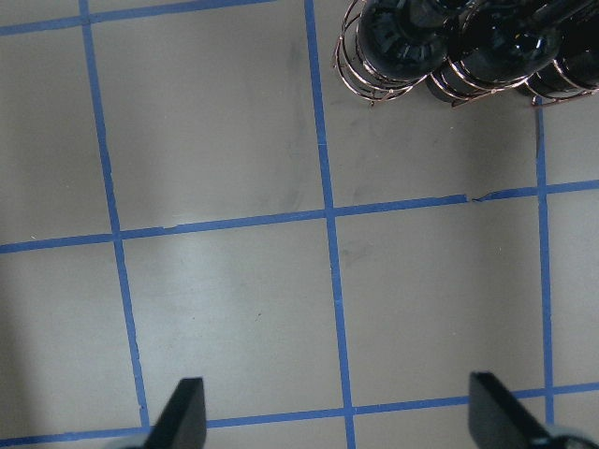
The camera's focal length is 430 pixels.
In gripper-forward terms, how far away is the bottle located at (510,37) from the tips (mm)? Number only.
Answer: 158
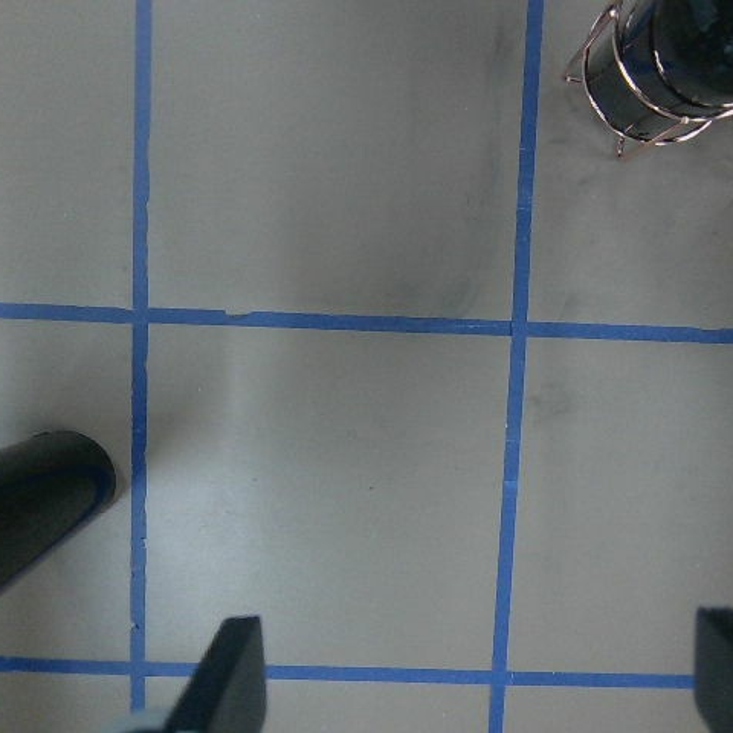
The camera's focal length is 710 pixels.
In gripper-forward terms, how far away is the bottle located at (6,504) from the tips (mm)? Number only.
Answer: 183
